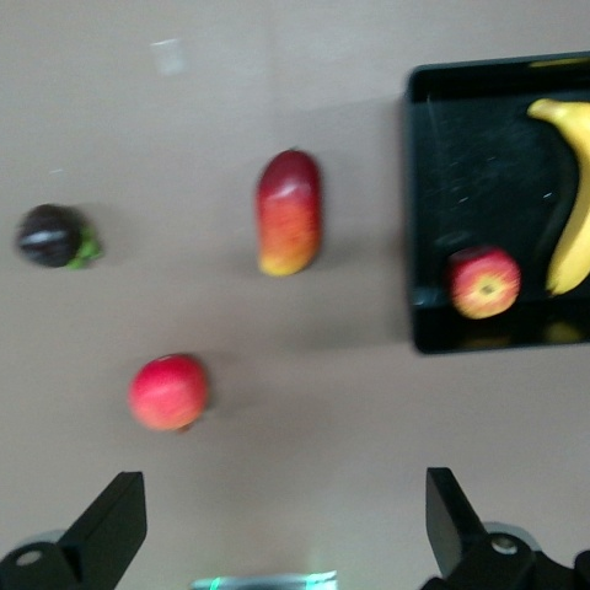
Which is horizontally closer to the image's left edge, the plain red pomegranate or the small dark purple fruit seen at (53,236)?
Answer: The small dark purple fruit.
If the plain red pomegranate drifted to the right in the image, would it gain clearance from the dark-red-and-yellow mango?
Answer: No.
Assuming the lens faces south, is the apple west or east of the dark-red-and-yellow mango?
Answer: West.
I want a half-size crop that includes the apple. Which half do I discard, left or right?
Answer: Left.
